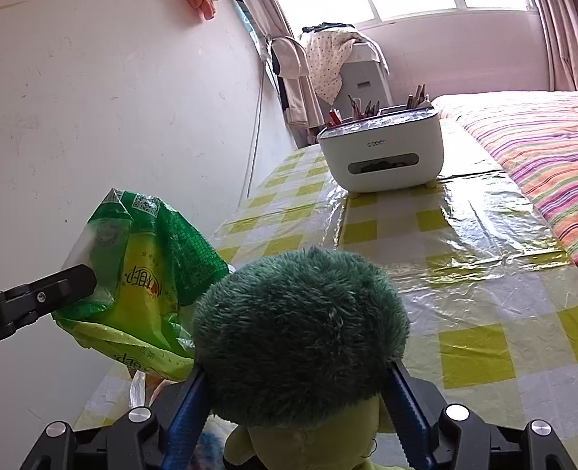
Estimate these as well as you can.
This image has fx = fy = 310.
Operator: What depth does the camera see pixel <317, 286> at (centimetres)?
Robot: 9.8
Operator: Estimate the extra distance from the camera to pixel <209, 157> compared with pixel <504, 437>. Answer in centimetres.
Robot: 92.5
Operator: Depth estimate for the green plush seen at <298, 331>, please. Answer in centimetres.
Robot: 9.0
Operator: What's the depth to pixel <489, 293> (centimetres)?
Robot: 23.2
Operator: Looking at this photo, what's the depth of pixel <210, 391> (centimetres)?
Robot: 9.4
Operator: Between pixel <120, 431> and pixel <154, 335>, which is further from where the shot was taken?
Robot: pixel <154, 335>
